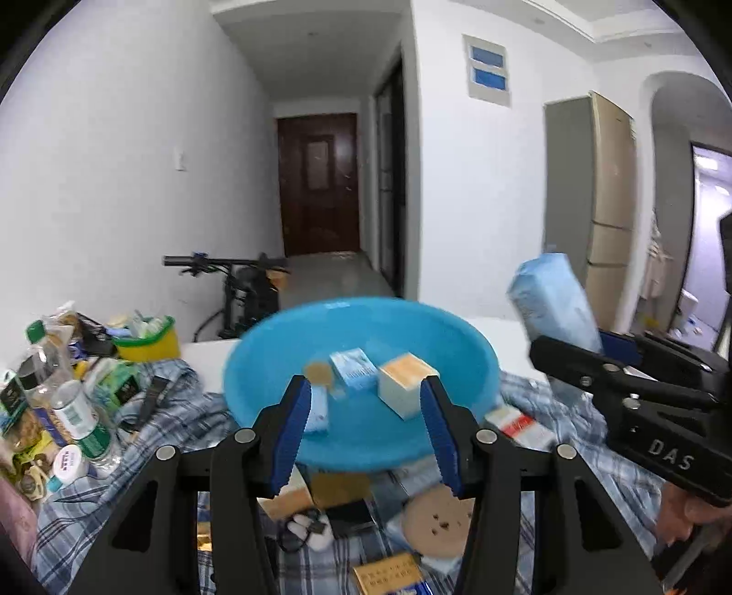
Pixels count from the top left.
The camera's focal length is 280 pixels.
need distance the thin packet at 318,407 to the red-and-white box at 517,421 -> Just about 26.5 cm.
Straight-line distance, the yellow tub at 146,341 to the brown round disc at 439,521? -> Roughly 52.3 cm.
closer to camera: the thin packet at 318,407 or the small blue box at 354,373? -> The thin packet is closest.
